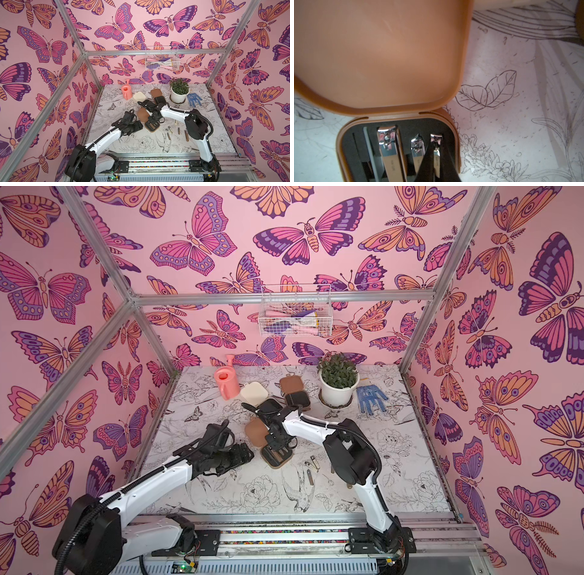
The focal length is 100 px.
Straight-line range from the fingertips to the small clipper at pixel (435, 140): 0.01 m.
